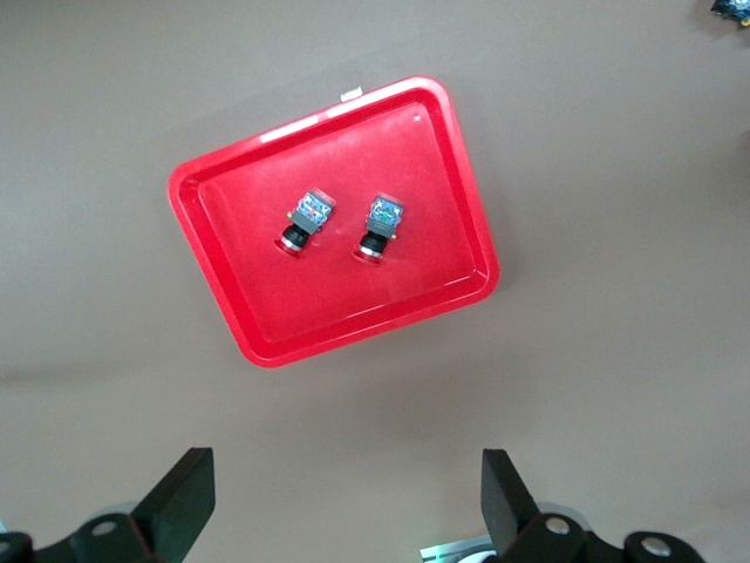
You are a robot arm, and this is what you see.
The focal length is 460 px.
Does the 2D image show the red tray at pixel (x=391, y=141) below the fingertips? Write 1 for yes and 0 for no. 0.
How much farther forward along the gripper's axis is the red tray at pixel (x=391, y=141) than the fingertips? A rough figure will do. 37 centimeters more.
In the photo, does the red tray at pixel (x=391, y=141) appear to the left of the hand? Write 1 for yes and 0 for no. 0
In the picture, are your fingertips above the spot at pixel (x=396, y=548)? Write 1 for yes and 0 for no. 1.
